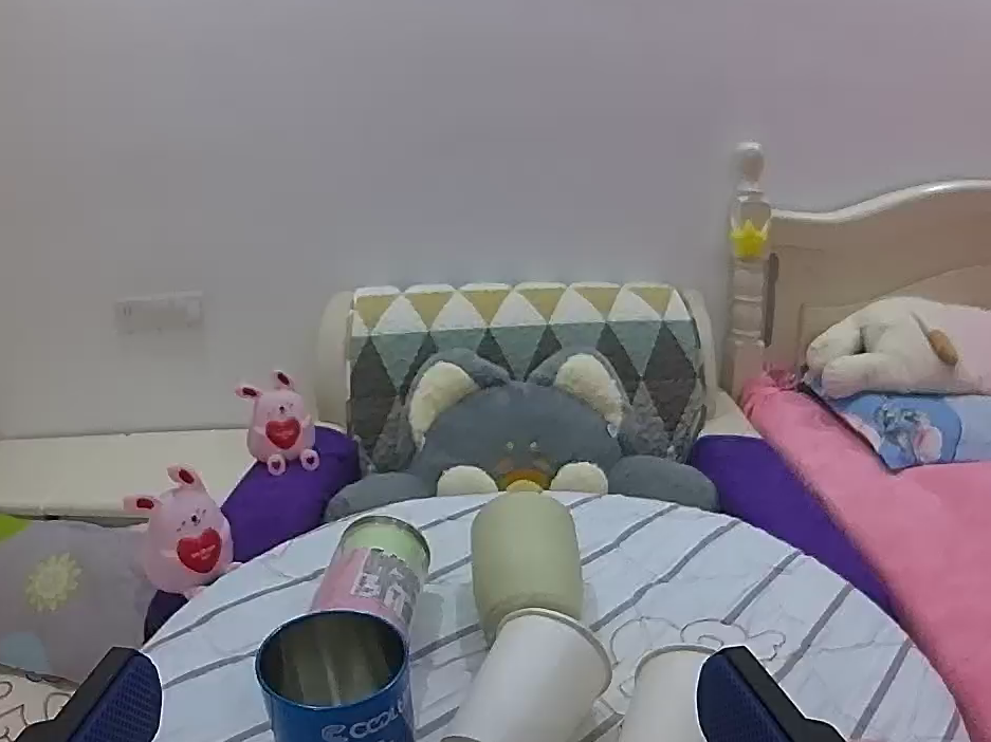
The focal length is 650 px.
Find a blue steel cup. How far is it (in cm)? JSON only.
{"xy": [335, 668], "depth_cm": 28.9}
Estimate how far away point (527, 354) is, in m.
1.14
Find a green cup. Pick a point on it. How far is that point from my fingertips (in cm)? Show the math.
Where the fingertips would meet: at (425, 632), depth: about 13.1 cm
Green cup: at (524, 539), depth: about 42.2 cm
Forward = object depth - fingertip depth = 42.2 - 13.1 = 29.1 cm
Right of the fingertips: about 6.4 cm
Down from the fingertips: about 1.5 cm
Distance = sqrt(forward^2 + right^2 + down^2) = sqrt(29.1^2 + 6.4^2 + 1.5^2) = 29.8 cm
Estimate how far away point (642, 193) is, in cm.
116.9
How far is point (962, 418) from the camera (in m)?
0.91
